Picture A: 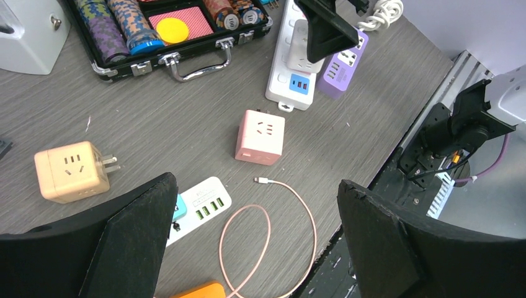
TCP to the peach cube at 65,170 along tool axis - 0.09 meters
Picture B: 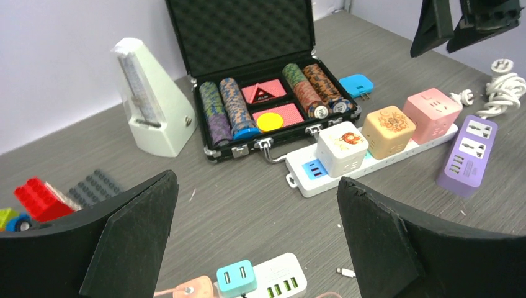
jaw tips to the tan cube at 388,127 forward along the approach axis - 0.20 meters
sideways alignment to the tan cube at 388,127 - right: 0.19 meters
